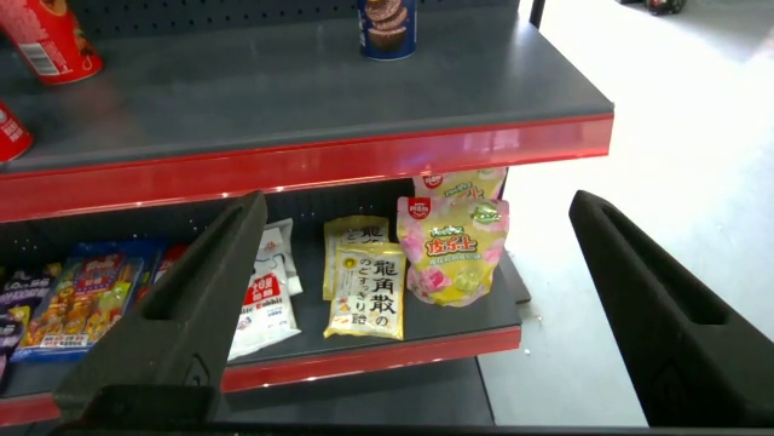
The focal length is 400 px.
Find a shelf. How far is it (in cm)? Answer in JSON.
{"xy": [363, 145], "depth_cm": 33.9}
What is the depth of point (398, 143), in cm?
34.2
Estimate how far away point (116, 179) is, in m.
0.323
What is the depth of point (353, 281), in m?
0.716
